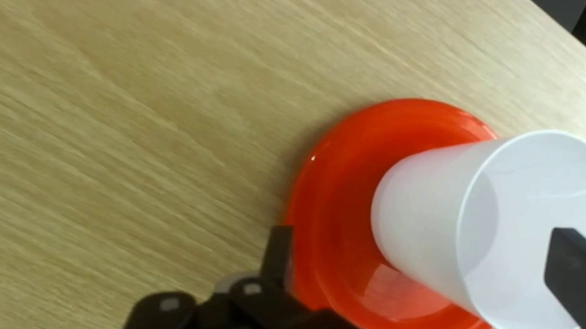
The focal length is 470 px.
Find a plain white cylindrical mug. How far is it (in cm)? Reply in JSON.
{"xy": [502, 187], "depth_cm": 22.6}
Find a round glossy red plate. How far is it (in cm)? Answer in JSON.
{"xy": [346, 281], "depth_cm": 22.1}
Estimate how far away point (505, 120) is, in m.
0.257
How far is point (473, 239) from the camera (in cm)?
23.5
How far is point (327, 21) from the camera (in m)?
0.225
